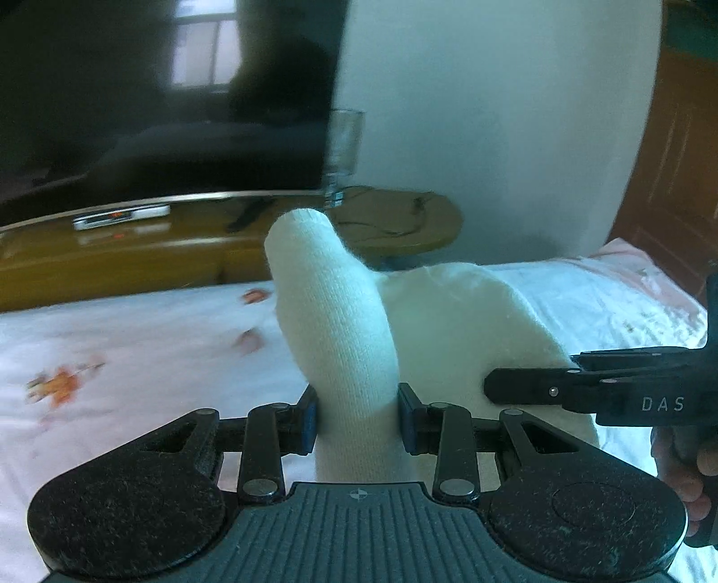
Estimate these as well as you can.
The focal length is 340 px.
Tell me how far into the scene the surface at x=581, y=123 sits, measured from the camera. No need to be exact. ~1.09 m.
Tell me how far into the scene the surface at x=496, y=397 sits, measured from the camera. No need to be exact. ~0.16 m.
Tell me how far into the scene the surface at x=251, y=211 sits, measured from the camera. No need to be exact. ~0.76 m.
Tell me how far into the scene the surface at x=456, y=41 sits, measured from the camera. No need to be exact. ~0.81 m.
Tell me how far into the scene the surface at x=596, y=184 sits, measured from the camera. No need to be exact. ~1.32 m.
